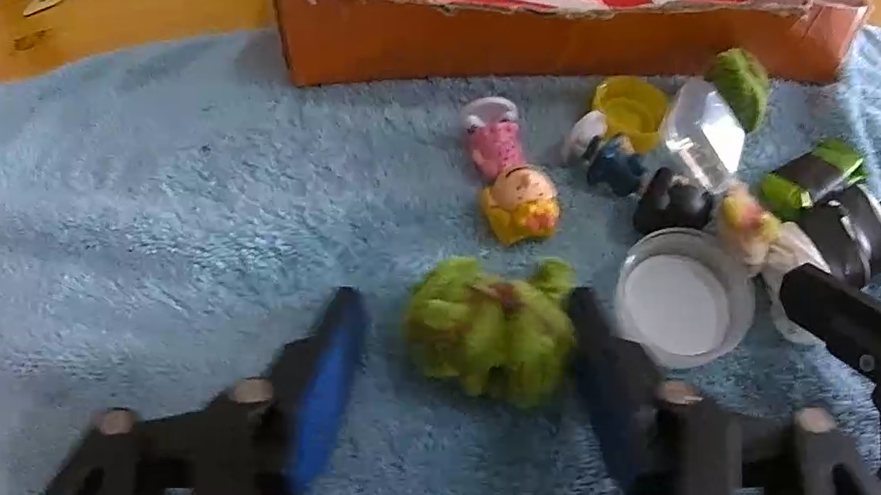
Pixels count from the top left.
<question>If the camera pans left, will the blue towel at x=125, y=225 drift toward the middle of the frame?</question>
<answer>yes</answer>
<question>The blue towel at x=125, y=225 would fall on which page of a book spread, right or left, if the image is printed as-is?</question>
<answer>left</answer>
